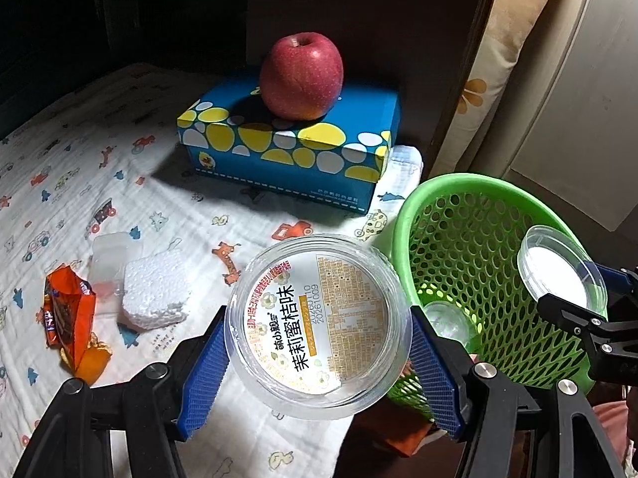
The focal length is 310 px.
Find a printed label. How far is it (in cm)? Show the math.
Pixel: (319, 325)
Opposite edges: (282, 261), (348, 378)
Apparent size = √((348 - 282)² + (378 - 261)²) = 134 px
Physical size ≈ 5.1 cm
Distance = focal length × physical size / apparent size = 310 × 5.1 / 134 = 11.8 cm
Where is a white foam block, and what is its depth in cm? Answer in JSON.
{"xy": [156, 289], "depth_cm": 23.0}
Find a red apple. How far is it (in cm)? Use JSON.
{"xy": [301, 75], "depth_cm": 24.1}
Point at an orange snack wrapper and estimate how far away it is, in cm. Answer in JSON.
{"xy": [69, 322], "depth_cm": 18.2}
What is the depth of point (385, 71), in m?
0.345
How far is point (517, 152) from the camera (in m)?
0.548
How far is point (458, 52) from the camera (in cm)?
29.0
